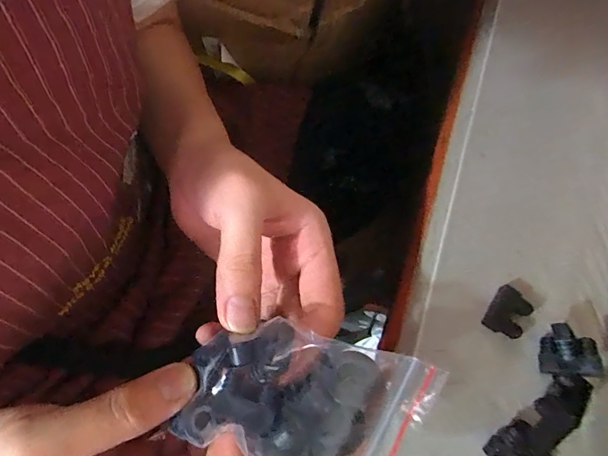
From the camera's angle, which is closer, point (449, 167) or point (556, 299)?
point (556, 299)

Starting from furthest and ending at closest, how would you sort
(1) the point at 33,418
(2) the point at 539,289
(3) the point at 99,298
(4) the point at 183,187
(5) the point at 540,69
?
(5) the point at 540,69 > (3) the point at 99,298 > (2) the point at 539,289 > (4) the point at 183,187 > (1) the point at 33,418

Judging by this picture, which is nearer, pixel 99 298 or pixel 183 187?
pixel 183 187

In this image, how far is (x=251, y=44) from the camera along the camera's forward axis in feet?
1.314

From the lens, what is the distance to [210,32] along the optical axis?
0.383 metres

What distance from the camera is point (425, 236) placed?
0.256 m

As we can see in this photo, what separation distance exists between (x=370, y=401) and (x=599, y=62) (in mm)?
358

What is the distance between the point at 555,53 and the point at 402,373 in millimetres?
398

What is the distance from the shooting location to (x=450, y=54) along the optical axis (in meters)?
0.440

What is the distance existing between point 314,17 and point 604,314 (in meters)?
0.322

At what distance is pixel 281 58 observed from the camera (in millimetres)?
415

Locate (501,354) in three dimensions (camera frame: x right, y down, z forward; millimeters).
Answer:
(105, 70, 218)

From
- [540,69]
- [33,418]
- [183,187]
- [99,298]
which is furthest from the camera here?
[540,69]

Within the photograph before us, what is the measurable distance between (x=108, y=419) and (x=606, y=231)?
300 mm

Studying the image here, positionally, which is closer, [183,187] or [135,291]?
[183,187]

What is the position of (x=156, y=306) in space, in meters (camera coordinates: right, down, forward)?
(-0.121, 0.064, 0.300)

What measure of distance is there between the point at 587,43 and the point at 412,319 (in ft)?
1.049

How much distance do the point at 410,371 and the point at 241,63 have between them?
1.181 feet

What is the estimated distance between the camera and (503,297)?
227mm

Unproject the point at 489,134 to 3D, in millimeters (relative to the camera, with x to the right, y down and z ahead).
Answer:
(119, -60, 280)

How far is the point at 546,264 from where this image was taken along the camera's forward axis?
0.807 feet

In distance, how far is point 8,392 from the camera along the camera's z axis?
0.238m

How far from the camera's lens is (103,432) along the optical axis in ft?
0.441
